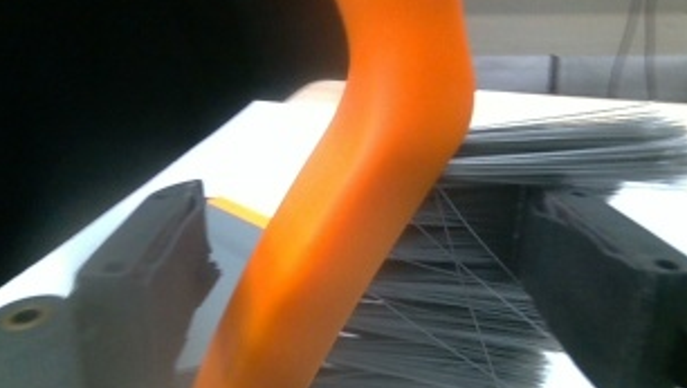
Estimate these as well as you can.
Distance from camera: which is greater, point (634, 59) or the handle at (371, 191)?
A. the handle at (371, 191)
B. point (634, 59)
B
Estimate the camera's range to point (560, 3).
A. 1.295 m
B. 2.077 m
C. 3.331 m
A
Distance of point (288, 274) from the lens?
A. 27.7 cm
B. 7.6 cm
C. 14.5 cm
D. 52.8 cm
B
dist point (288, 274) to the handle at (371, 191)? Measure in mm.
18 mm
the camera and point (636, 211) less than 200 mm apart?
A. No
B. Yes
A
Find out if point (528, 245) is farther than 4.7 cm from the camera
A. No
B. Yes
B
